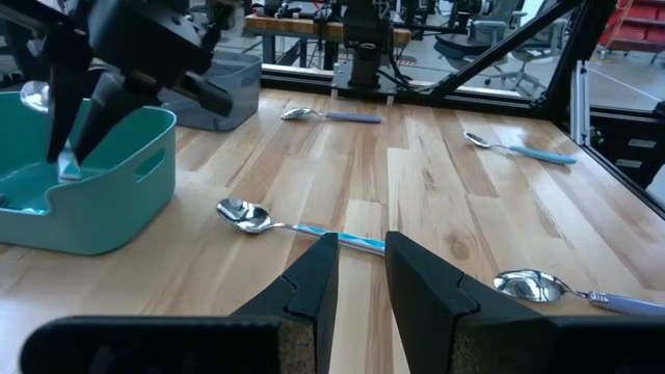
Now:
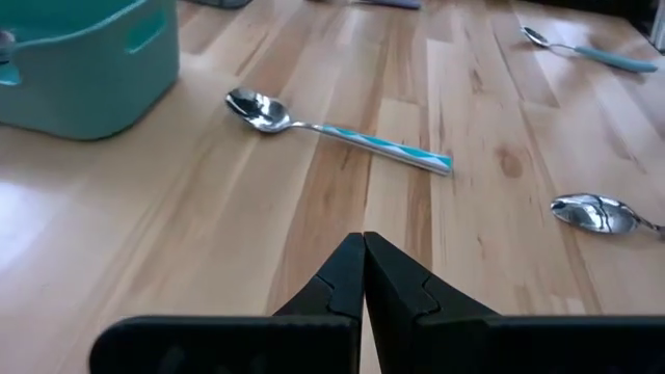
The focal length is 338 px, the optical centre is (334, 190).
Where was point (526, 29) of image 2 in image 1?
[468, 134]
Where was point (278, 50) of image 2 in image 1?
[262, 163]
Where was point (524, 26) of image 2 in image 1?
[466, 132]
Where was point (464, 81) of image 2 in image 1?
[419, 180]
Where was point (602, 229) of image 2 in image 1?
[540, 299]
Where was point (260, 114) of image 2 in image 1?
[245, 218]
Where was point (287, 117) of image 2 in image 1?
[268, 220]
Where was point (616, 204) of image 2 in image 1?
[551, 278]
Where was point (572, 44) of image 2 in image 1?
[507, 144]
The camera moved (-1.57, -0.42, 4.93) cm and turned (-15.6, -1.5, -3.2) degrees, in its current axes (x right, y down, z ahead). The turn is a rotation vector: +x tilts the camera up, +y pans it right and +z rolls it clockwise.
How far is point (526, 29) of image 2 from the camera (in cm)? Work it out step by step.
Match in image 1: (468, 134)
Lens distortion: small
Without the rotation = (468, 134) rotated by (15.6, 1.5, 3.2) degrees = (496, 40)
Parallax in x = 496 − 526 = -30 px
Pixels from centre = 496 − 334 = 162 px
Depth = (focal length × move right − pixels from centre × move ahead) ÷ parallax = (338 × (-1.57) − 162 × 4.93) ÷ (-30) = (-530.66 − 798.66) ÷ (-30) = -1329.32 ÷ (-30) = 44.3 cm
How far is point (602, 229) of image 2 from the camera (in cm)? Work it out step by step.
Match in image 1: (540, 299)
Lens distortion: small
Without the rotation = (540, 299) rotated by (15.6, 1.5, 3.2) degrees = (537, 215)
Parallax in x = 537 − 602 = -65 px
Pixels from centre = 537 − 334 = 203 px
Depth = (focal length × move right − pixels from centre × move ahead) ÷ parallax = (338 × (-1.57) − 203 × 4.93) ÷ (-65) = (-530.66 − 1000.79) ÷ (-65) = -1531.45 ÷ (-65) = 23.6 cm
